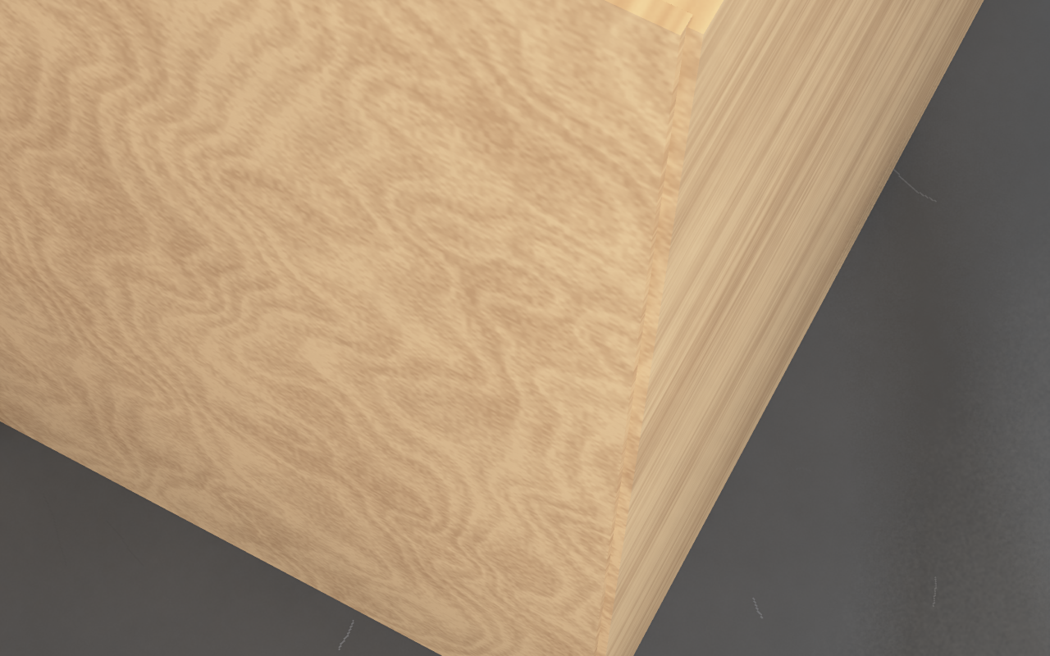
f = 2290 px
**Which one is deeper in the image, the spot at (513, 444) or the spot at (644, 289)?**
the spot at (513, 444)

**Between the spot at (225, 476) and the spot at (910, 133), which is further from where the shot was taken?**
the spot at (910, 133)

**Let me check the distance from the spot at (255, 529) to the spot at (910, 133). [cm]**
33.4 centimetres

**Tell me if the spot at (321, 618) is beyond 200 centimetres from the camera. Yes or no?**
no

**Compute the depth of the spot at (255, 529) in camera coordinates. [cm]**
88.8 centimetres

